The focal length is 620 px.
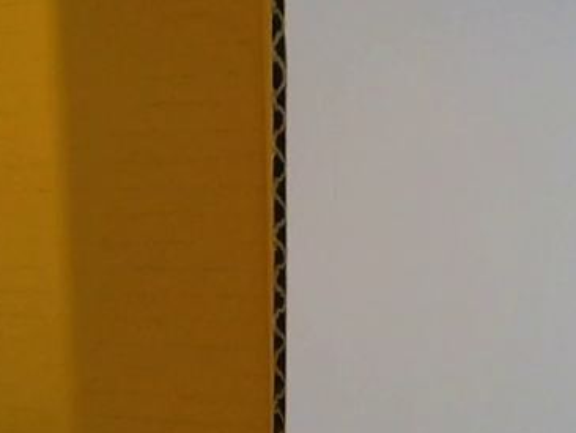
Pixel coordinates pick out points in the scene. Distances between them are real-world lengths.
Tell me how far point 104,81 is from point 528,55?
0.319 metres

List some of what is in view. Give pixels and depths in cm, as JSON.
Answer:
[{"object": "paper box", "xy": [79, 199], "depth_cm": 12.9}]

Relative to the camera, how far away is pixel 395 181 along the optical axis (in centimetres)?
40.1

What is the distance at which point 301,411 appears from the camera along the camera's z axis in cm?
42.7

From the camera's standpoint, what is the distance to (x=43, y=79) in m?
0.129

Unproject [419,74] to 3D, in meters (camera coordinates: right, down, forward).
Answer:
(0.082, -0.088, 0.393)

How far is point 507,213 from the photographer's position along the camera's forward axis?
0.389 m

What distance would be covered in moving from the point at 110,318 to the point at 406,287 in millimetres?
301

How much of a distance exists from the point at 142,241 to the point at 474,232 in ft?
1.005

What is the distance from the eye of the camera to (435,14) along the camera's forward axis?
0.388 m

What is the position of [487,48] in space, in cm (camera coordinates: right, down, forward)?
(12.0, -10.1, 38.4)

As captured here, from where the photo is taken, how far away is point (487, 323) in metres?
0.397

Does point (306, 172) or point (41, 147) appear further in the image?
point (306, 172)

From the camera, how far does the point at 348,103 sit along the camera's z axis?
403 mm

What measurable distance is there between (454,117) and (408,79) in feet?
0.121

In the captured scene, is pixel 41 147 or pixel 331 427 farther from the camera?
pixel 331 427

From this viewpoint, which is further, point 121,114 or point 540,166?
point 540,166

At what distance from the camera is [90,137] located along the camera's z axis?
0.418 ft
